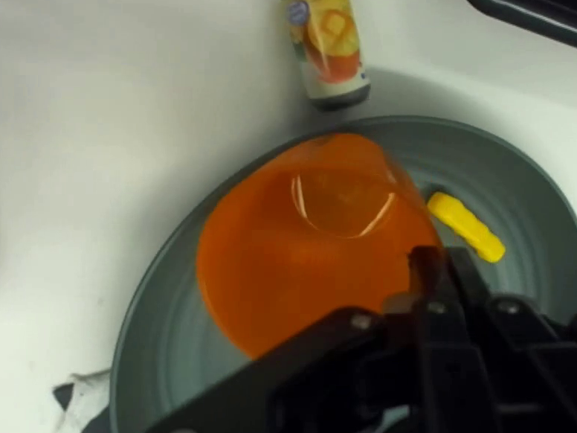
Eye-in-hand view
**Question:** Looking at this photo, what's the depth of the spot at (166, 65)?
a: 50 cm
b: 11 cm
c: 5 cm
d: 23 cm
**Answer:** d

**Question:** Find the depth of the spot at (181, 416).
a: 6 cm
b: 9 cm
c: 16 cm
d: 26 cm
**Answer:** b

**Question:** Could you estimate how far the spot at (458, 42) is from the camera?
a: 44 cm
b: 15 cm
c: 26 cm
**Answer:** c

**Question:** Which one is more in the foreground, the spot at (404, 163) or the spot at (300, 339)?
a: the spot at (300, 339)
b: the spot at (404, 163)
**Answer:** a

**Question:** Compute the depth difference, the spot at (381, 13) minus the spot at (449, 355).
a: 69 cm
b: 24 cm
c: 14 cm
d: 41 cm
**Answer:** c

